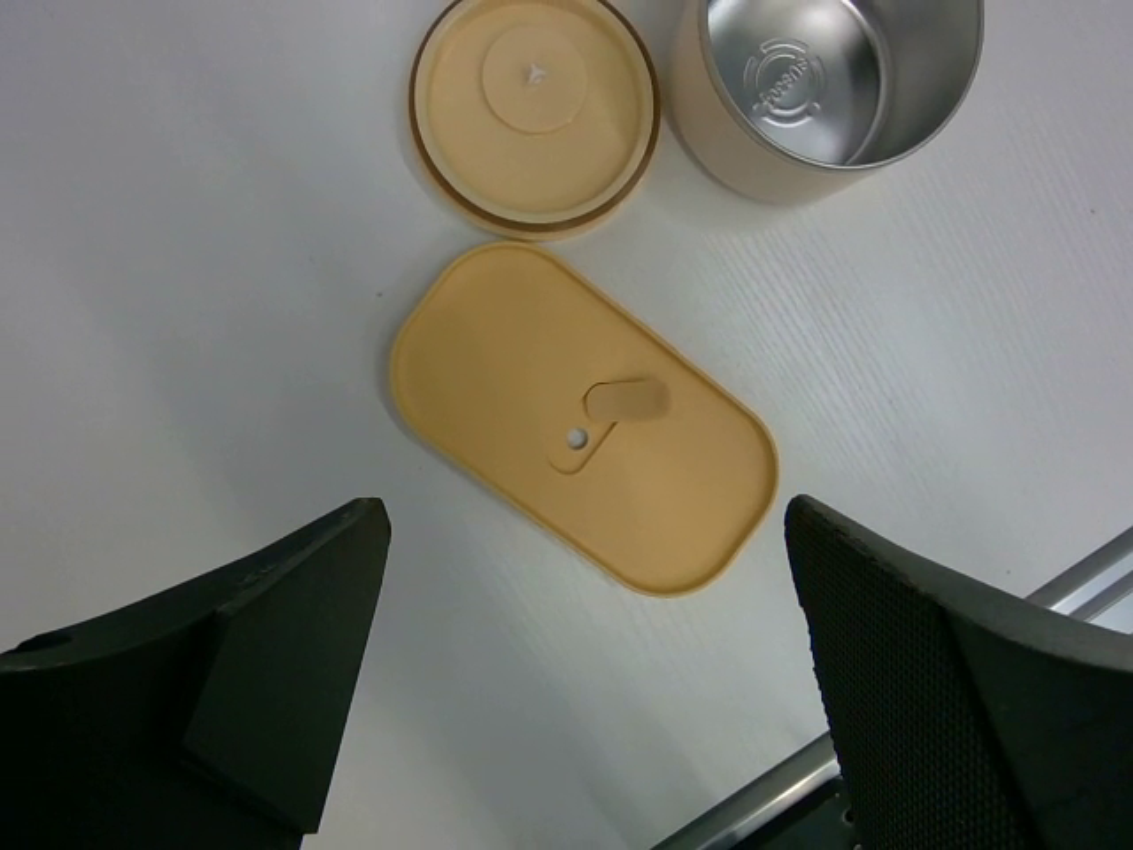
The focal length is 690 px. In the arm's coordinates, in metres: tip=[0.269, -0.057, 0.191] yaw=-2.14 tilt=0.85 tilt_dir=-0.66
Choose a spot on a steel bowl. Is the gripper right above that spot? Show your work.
Steel bowl: at (801, 96)
Where the gripper would land: (547, 458)
Gap right in the image: about 0.121 m
Gap up in the image: about 0.171 m
Image right, in the arm's axes = (cos(yaw), sin(yaw)) = (cos(-2.14), sin(-2.14)) = (-0.539, -0.842)
Image up, in the arm's axes = (-sin(yaw), cos(yaw)) = (0.842, -0.539)
Move = gap right * image right + gap up * image up = 0.121 * (-0.539, -0.842) + 0.171 * (0.842, -0.539) = (0.079, -0.194) m
New position = tip + move = (0.269, -0.057) + (0.079, -0.194) = (0.348, -0.251) m
Length of the move = sqrt(0.079^2 + (-0.194)^2) = 0.209 m
Lined up (within 0.02 m)? 0.209 >= 0.02, so no
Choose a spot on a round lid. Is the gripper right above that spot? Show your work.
Round lid: at (533, 92)
Where the gripper would land: (547, 458)
Gap right in the image: about -0.006 m
Gap up in the image: about 0.164 m
Image right, in the arm's axes = (cos(yaw), sin(yaw)) = (cos(-2.14), sin(-2.14)) = (-0.539, -0.842)
Image up, in the arm's axes = (-sin(yaw), cos(yaw)) = (0.842, -0.539)
Move = gap right * image right + gap up * image up = -0.006 * (-0.539, -0.842) + 0.164 * (0.842, -0.539) = (0.141, -0.083) m
New position = tip + move = (0.269, -0.057) + (0.141, -0.083) = (0.410, -0.140) m
Length of the move = sqrt(0.141^2 + (-0.083)^2) = 0.164 m
Lined up (within 0.02 m)? 0.164 >= 0.02, so no
